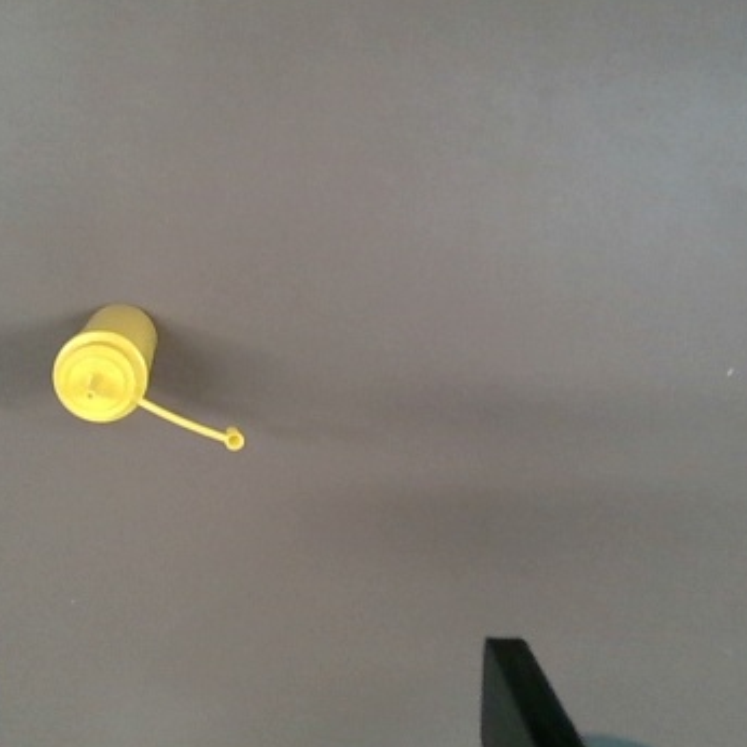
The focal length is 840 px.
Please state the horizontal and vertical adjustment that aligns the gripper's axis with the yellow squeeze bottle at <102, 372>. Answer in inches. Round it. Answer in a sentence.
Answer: I'd say 3 inches left and 1 inch up.
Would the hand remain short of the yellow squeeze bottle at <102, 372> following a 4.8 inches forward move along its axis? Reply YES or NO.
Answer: YES.
